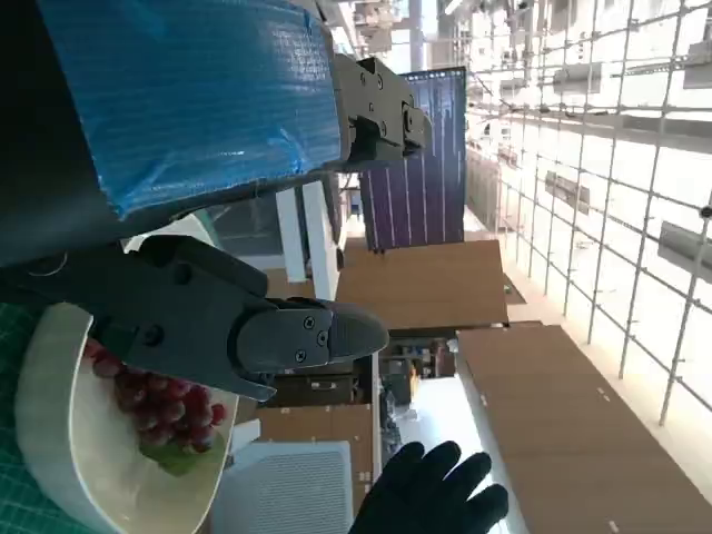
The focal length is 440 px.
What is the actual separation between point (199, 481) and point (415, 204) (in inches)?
49.71

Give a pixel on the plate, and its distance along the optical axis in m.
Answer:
[67, 446], 0.205 m

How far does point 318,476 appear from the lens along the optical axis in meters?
0.991

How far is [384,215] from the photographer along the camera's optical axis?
1.546 metres

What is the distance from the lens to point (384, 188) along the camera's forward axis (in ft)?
4.930

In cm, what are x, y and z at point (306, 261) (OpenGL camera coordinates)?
(-15.4, 2.5, -141.0)

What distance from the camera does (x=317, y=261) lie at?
1.393 m

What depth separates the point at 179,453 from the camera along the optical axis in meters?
0.360

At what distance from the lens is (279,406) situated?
274.2cm

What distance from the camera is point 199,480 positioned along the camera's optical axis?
0.381 metres

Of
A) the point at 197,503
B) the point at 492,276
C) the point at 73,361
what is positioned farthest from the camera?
the point at 492,276

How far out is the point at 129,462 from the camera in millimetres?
333

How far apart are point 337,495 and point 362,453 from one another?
1.358m

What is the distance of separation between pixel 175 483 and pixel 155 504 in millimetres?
29

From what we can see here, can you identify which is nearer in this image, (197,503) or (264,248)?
(197,503)

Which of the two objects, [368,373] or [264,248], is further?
[368,373]

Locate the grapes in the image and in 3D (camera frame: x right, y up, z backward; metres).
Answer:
[168, 406], at (-0.142, -0.104, -0.331)

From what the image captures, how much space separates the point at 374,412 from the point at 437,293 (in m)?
1.491

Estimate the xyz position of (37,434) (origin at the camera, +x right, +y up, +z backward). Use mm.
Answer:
(-156, -81, -212)
